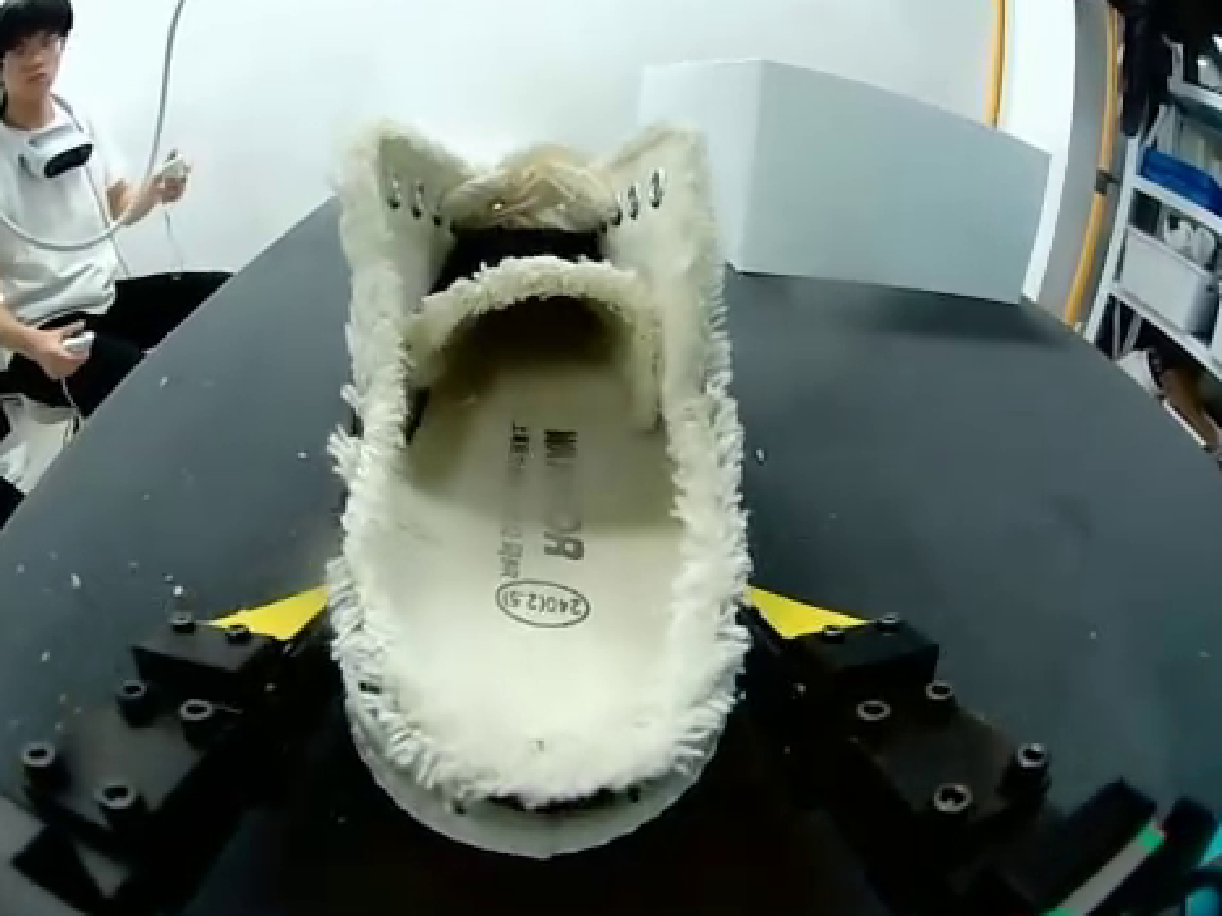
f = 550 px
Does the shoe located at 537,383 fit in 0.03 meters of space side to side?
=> No
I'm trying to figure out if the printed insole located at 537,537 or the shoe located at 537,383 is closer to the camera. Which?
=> The printed insole
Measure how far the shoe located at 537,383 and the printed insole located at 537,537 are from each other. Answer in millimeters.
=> Around 61 millimeters
